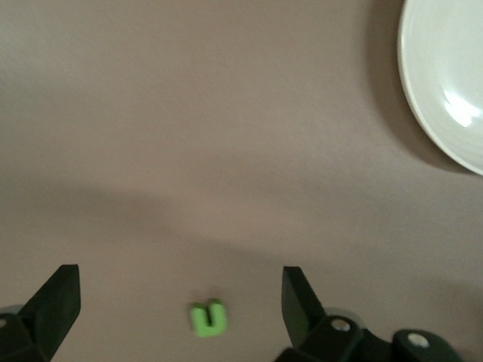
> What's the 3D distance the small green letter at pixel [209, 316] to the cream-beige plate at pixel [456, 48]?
approximately 0.262 meters
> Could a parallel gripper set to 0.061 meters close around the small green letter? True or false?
true
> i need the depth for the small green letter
approximately 0.268 meters
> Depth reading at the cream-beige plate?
approximately 0.244 meters
